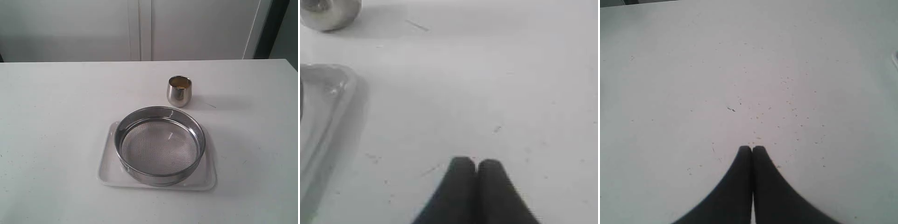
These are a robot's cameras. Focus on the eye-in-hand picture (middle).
Relative to the hand, does the white tray located at (324, 145) fall on the left or right? Relative to my fingers, the white tray located at (324, 145) is on my left.
What is the projected distance from the fingertips to the white tray located at (324, 145) along the approach direction? Along the gripper's pointing direction, the white tray located at (324, 145) lies ahead of the fingertips by 0.215 m.
